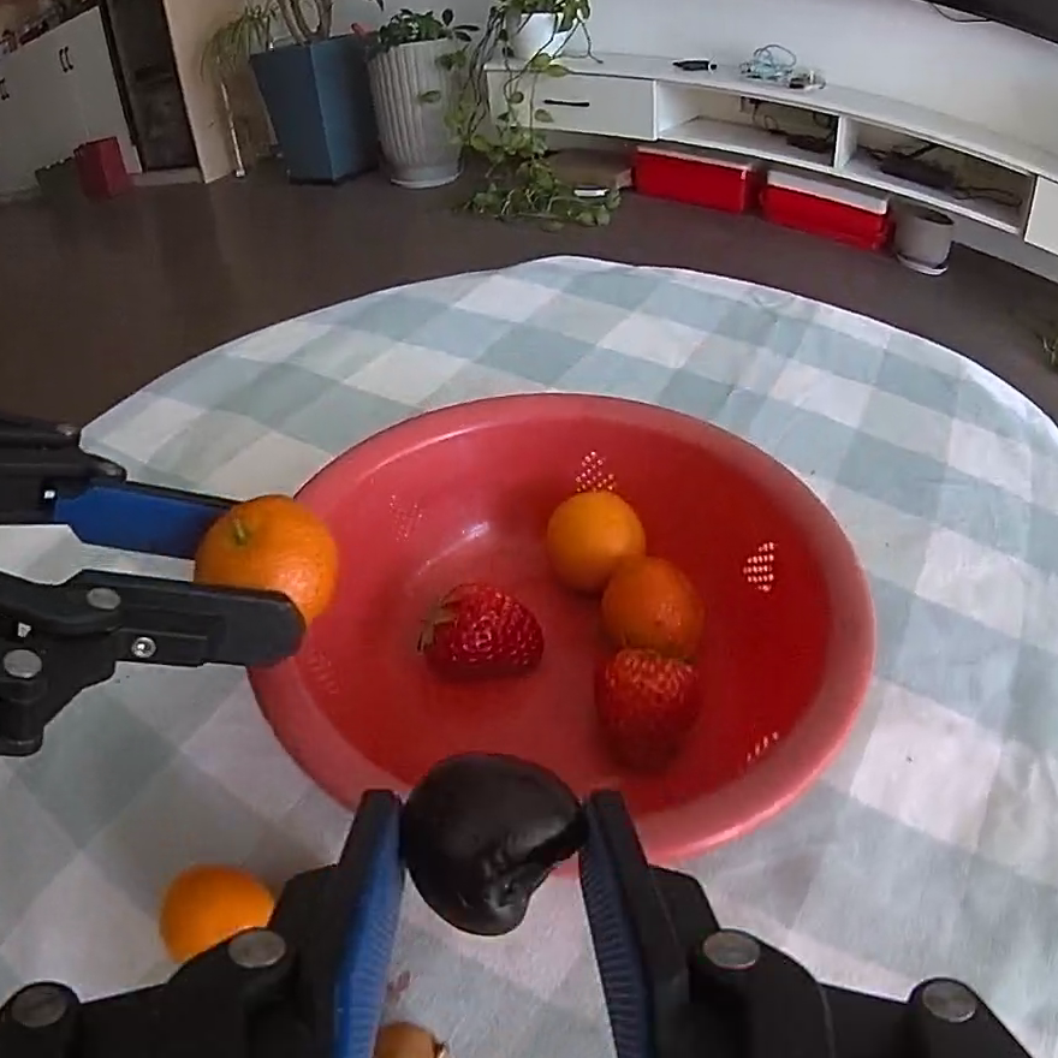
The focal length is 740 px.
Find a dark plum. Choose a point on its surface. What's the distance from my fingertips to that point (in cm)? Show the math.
Where the fingertips would meet: pixel (494, 829), depth: about 12.9 cm
Dark plum: pixel (488, 853), depth: about 10.7 cm
Ahead = object depth - fingertip depth = 10.7 - 12.9 = -2.2 cm
Right of the fingertips: about -0.1 cm
Down from the fingertips: about -0.3 cm
Straight-line distance = sqrt(ahead^2 + right^2 + down^2) = sqrt((-2.2)^2 + (-0.1)^2 + (-0.3)^2) = 2.2 cm
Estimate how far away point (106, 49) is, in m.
2.189
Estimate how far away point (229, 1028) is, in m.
0.066
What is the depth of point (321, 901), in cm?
9.2
